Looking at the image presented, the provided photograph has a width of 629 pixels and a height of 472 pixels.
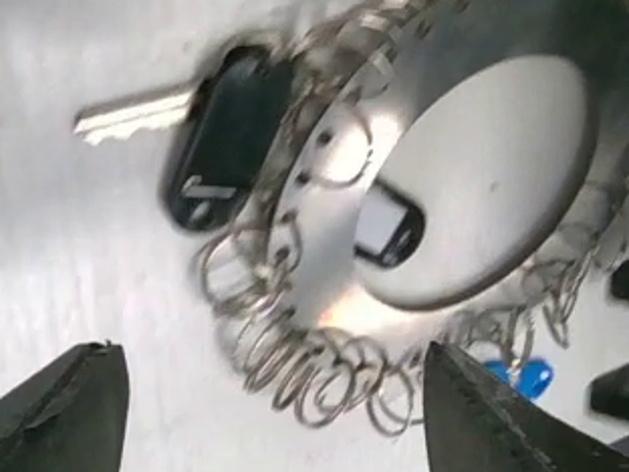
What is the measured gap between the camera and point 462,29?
0.781 ft

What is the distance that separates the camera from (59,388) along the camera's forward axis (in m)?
0.117

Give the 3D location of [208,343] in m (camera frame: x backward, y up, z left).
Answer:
(-0.255, -0.031, 0.031)

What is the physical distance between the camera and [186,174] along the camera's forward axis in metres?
0.213

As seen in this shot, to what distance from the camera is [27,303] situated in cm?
21.6

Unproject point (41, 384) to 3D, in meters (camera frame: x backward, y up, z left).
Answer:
(-0.118, -0.020, 0.037)

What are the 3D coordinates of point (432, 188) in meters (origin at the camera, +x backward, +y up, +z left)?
(-0.272, 0.015, -0.035)

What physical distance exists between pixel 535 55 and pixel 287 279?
97 mm

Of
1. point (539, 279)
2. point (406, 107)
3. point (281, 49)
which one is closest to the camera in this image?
point (281, 49)

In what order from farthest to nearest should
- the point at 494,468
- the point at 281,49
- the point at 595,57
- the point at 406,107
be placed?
the point at 595,57
the point at 406,107
the point at 281,49
the point at 494,468

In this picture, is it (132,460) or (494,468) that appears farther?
(132,460)

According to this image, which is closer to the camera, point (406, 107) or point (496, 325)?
point (406, 107)

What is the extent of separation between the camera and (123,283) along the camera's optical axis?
0.229 meters

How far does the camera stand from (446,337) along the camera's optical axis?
12.31 inches

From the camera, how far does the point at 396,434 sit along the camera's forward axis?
329mm

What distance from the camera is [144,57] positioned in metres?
0.200

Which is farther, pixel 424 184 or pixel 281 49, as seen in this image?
pixel 424 184

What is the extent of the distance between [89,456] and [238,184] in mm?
113

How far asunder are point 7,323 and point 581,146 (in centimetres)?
19.0

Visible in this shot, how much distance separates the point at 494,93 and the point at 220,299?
0.329 ft

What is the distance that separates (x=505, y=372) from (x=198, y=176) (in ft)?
0.562

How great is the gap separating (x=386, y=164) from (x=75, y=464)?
6.24 inches

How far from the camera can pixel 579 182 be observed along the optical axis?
0.303m
